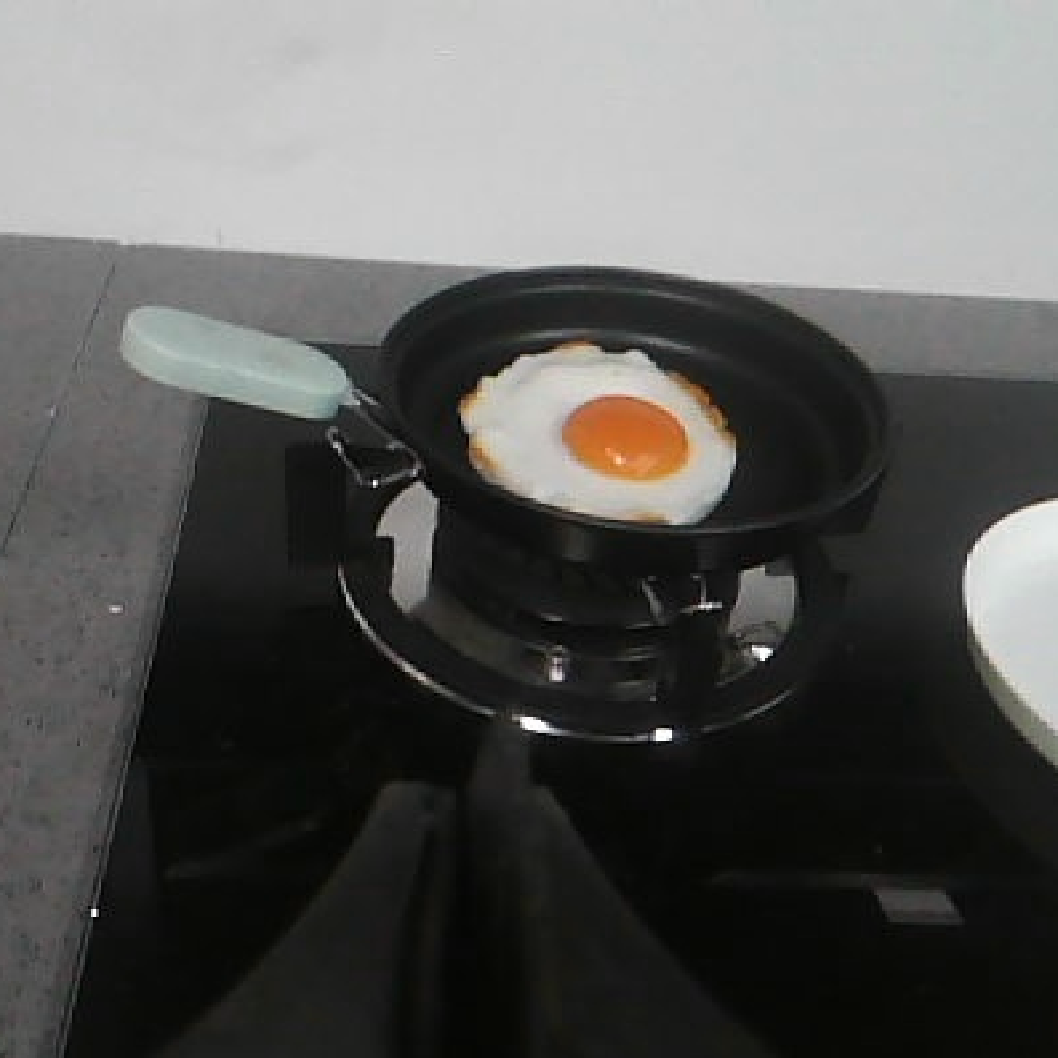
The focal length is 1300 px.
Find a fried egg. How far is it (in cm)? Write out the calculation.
Location: (579, 427)
Edge pixels: (461, 414), (733, 448)
Apparent size = sqrt((733 - 461)^2 + (448 - 414)^2) = 274 px
Actual size: about 8.9 cm
Distance from the camera = focal length * actual size / apparent size = 1300 * 8.9 / 274 = 42.2 cm
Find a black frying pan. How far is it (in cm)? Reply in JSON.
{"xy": [800, 401], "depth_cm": 45.3}
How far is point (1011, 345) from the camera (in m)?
0.670
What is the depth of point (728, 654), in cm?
43.4
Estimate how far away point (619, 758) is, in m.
0.405
